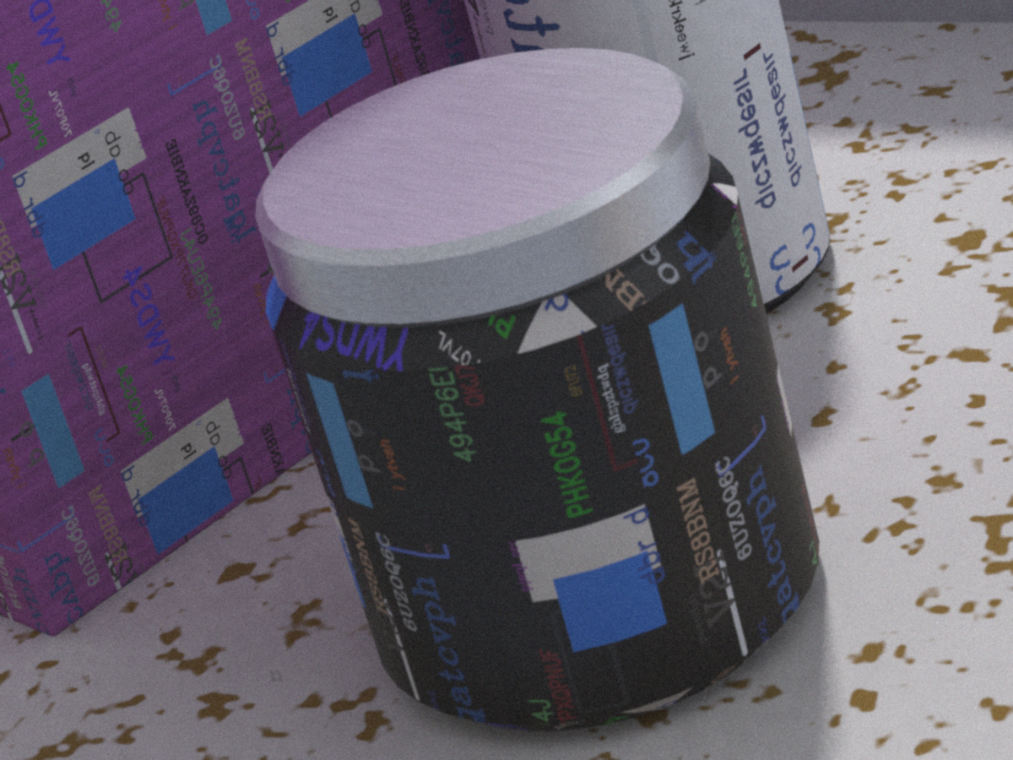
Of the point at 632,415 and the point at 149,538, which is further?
the point at 149,538

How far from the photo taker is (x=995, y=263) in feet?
2.04

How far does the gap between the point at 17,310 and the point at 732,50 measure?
0.519ft

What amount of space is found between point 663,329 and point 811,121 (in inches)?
9.72

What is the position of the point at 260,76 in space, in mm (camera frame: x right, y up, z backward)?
(-51, 63, -595)

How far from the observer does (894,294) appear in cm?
62.2

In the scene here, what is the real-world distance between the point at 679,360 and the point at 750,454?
0.03m

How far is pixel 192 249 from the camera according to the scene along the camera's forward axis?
59.1 centimetres

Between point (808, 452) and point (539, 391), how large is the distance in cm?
11.8

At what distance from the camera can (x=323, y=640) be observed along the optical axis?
558 millimetres

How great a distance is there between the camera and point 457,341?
1.541 ft

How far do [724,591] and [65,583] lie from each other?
0.15m

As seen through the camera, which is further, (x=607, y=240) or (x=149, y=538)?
(x=149, y=538)

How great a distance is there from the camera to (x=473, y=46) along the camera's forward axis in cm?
63.7

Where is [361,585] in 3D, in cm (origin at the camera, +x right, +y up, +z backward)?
(-2.6, -3.7, -51.8)

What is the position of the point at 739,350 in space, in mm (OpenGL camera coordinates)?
(40, 5, -492)

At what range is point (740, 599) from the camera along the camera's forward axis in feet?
1.65

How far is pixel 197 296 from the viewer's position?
0.59m

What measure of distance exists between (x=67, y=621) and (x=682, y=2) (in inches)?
7.07

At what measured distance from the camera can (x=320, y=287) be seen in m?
0.48

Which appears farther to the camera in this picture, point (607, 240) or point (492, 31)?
point (492, 31)
